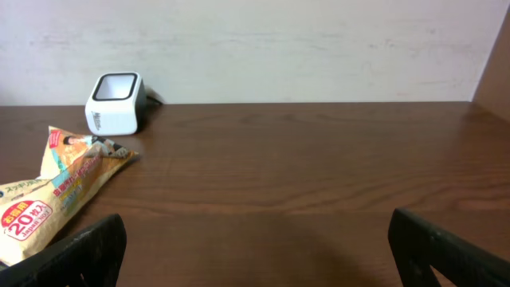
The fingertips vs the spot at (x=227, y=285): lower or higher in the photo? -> higher
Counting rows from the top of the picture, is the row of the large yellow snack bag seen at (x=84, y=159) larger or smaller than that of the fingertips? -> smaller
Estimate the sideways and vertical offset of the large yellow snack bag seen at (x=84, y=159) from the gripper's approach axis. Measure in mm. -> 219 millimetres left; 86 millimetres down
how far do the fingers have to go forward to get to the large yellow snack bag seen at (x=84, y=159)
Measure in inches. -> 8.6 inches
